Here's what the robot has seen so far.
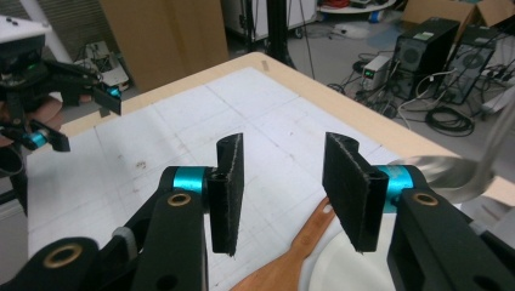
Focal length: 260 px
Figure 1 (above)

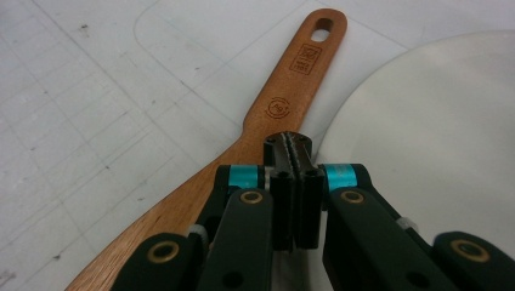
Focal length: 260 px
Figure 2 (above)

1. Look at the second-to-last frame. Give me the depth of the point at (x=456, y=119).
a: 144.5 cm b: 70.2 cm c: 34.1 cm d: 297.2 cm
a
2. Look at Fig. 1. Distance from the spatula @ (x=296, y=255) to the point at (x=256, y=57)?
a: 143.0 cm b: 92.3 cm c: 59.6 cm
c
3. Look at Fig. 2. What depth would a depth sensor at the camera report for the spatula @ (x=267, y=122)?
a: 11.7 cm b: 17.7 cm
a
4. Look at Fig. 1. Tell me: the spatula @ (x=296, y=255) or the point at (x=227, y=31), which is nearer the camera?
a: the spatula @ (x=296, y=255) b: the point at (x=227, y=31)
a
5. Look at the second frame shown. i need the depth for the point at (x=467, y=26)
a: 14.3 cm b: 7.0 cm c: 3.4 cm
a
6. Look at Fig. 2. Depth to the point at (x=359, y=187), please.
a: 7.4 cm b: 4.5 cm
a
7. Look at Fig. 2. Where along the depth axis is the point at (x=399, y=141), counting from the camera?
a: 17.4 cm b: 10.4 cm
b
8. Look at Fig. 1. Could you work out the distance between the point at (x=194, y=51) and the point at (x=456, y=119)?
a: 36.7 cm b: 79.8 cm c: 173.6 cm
c
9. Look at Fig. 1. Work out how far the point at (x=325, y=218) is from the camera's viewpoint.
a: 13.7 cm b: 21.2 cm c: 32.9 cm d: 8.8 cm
c
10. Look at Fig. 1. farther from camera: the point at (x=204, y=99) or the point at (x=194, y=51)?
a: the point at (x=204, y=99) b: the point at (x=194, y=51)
b
